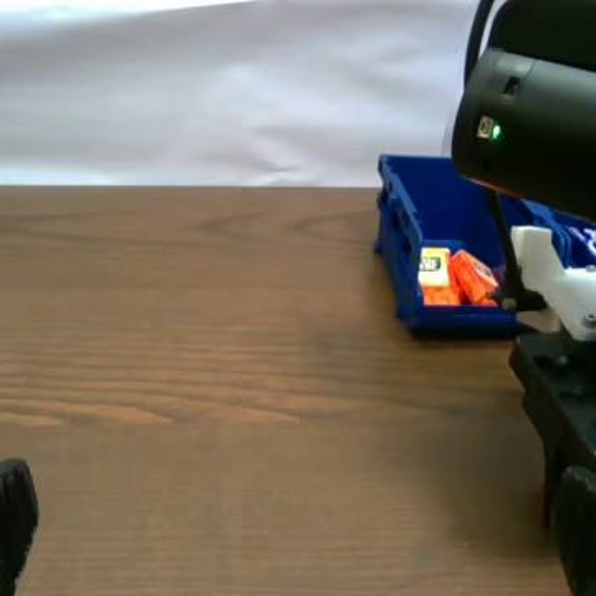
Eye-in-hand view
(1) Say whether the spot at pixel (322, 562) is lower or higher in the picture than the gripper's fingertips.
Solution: lower
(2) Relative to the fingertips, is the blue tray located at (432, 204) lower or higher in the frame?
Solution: higher
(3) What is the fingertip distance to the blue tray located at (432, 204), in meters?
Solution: 0.428
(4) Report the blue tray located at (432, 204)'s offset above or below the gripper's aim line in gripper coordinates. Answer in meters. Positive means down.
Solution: 0.066
